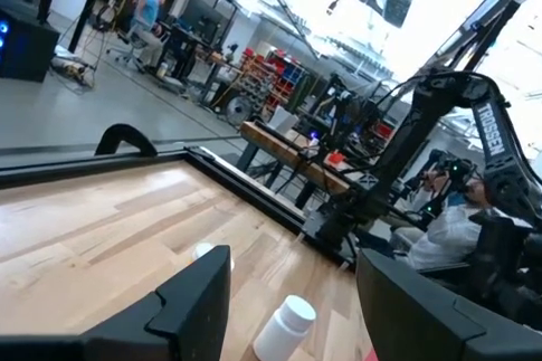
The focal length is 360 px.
Please estimate the fingertips' distance from the bottle seen at x=284, y=331.
27.7 centimeters away.

